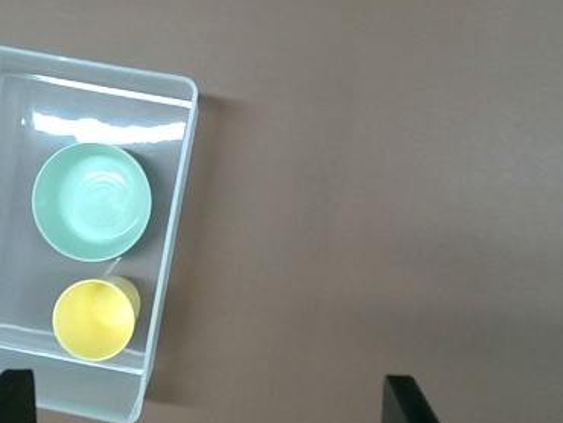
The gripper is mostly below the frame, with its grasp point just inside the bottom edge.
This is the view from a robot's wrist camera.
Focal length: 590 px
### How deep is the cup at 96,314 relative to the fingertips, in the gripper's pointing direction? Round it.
16 inches.

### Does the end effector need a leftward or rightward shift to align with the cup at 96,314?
Left.

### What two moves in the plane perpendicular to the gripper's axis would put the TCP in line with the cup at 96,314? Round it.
6 inches to the left, 4 inches down.

